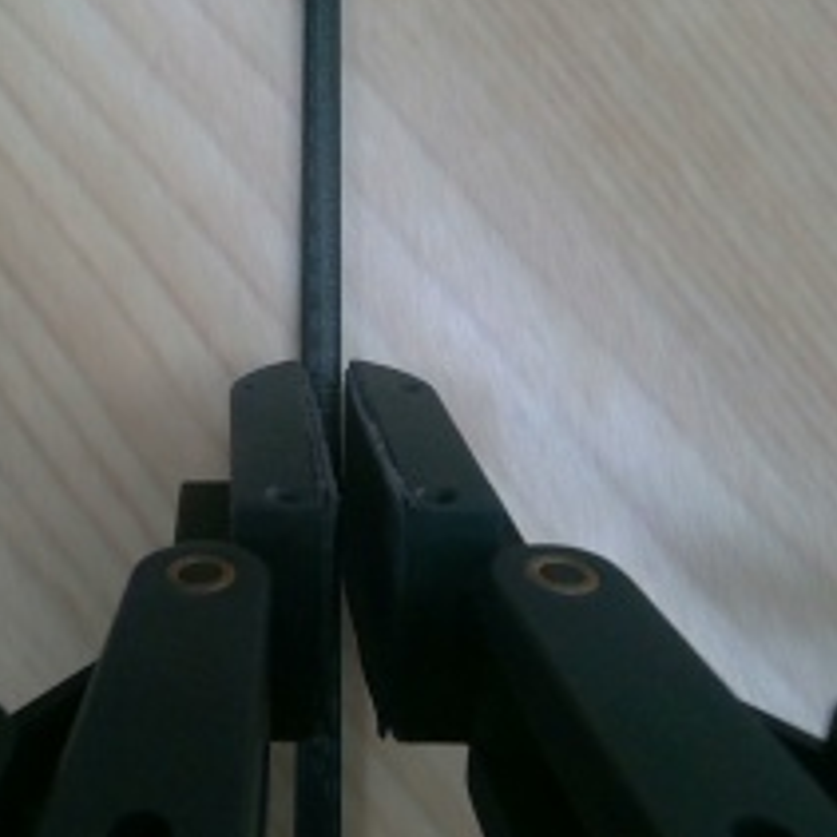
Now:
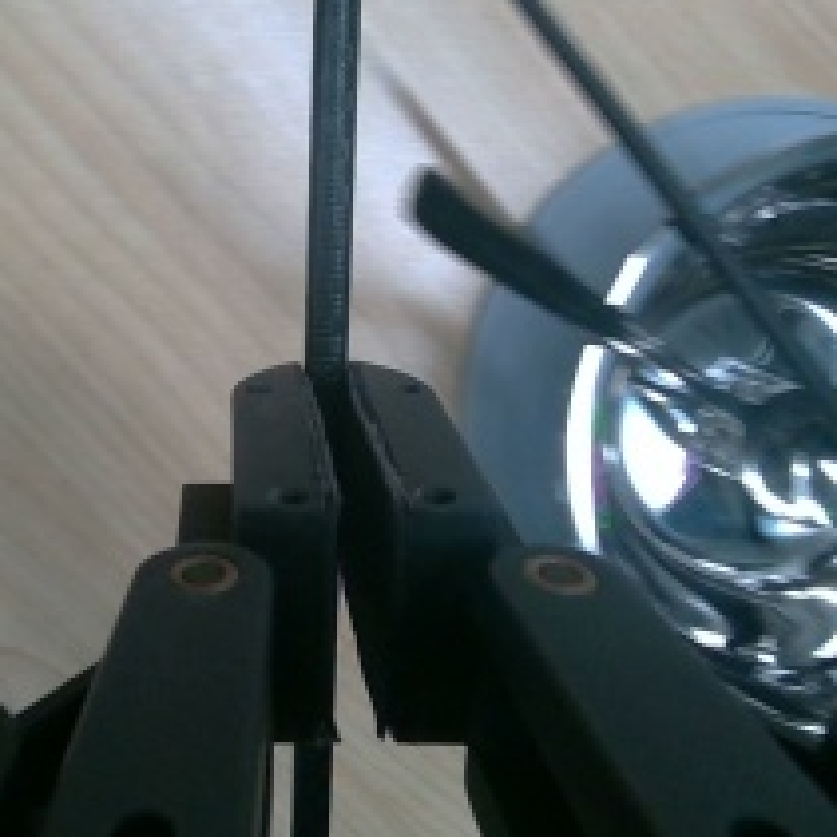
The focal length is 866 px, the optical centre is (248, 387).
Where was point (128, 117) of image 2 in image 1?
[580, 388]
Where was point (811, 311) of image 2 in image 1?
out of view
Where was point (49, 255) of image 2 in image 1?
hidden
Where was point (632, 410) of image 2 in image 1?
out of view
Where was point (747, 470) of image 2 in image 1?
out of view
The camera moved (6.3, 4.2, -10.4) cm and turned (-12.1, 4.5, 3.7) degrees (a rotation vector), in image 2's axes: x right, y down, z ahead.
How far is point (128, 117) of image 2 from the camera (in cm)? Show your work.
Same point in image 1: (580, 388)
Lens distortion: small
With the camera's turn undone = (580, 388) rotated by (12.1, -4.5, -3.7) degrees = (505, 185)
Disparity in x = 505 - 128 = 377 px
Pixels from centre = 505 - 248 = 257 px
Depth = (focal length * move right - pixels from centre * move ahead) / disparity = (866 * 6.3 - 257 * (-10.4)) / 377 = (5455.8 - (-2672.8)) / 377 = 8128.6 / 377 = 21.6 cm
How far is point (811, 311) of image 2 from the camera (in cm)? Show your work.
Same point in image 1: out of view, so can't triangulate
Estimated depth ~ 21.7 cm
